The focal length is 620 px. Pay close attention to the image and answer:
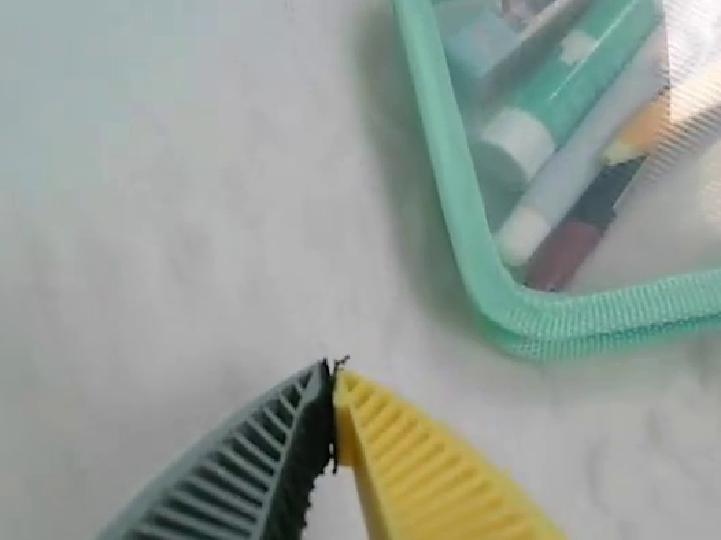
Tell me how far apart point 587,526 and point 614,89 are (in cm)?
11.1

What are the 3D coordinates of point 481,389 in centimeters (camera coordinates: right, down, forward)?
(3.1, 3.1, 15.7)

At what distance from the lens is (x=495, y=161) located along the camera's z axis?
0.16m

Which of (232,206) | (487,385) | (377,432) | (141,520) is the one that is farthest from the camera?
(232,206)

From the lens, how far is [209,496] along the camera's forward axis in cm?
9.5

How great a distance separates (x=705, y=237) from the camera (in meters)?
0.16

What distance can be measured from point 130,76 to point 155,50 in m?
0.01

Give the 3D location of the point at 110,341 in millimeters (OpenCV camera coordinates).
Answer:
(-72, 21, 179)

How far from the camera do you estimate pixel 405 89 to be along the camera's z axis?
0.628 ft

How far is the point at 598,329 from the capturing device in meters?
0.14

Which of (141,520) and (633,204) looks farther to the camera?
(633,204)

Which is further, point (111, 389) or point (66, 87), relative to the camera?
point (66, 87)

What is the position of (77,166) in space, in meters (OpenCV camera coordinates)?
(-0.091, -0.033, 0.201)

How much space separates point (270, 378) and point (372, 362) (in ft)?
0.09

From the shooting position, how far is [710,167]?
16.7 cm

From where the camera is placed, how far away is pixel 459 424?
0.509 ft

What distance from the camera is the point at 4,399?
0.18 meters

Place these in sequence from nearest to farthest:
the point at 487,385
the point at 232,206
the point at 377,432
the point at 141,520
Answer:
the point at 141,520
the point at 377,432
the point at 487,385
the point at 232,206

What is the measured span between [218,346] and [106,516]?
5.2cm

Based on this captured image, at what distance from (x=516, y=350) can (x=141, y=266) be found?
11.1 centimetres

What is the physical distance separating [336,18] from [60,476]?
161 millimetres

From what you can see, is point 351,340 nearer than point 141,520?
No

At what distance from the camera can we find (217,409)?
16.7 centimetres
